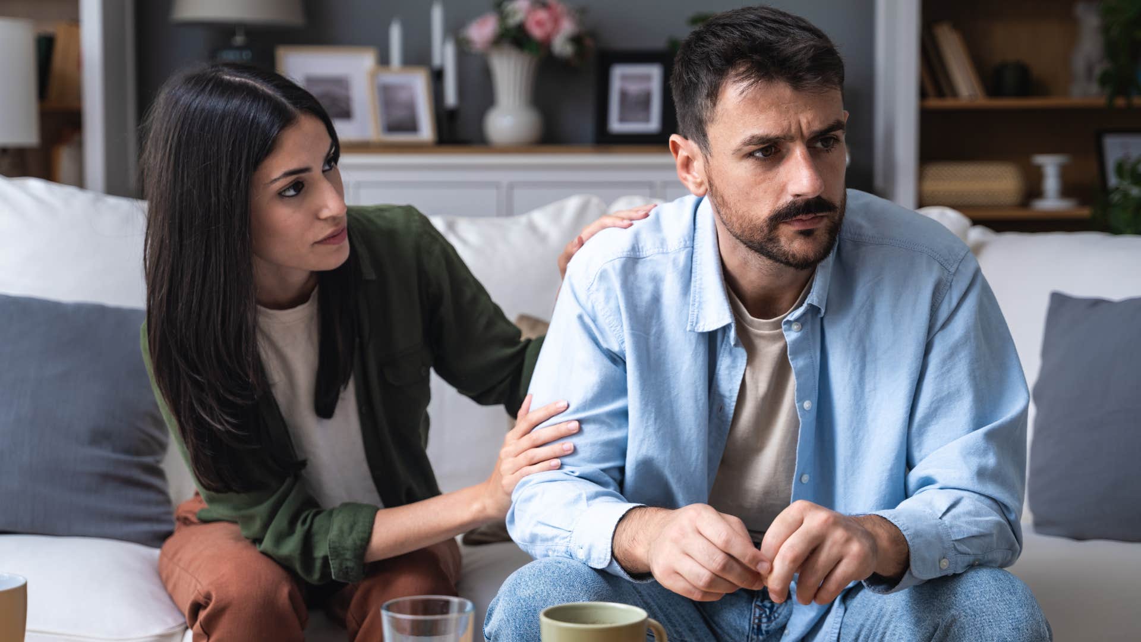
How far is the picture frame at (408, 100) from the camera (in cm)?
403.5
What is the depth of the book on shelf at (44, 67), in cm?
375.6
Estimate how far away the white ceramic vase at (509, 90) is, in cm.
402.3
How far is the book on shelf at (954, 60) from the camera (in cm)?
399.0
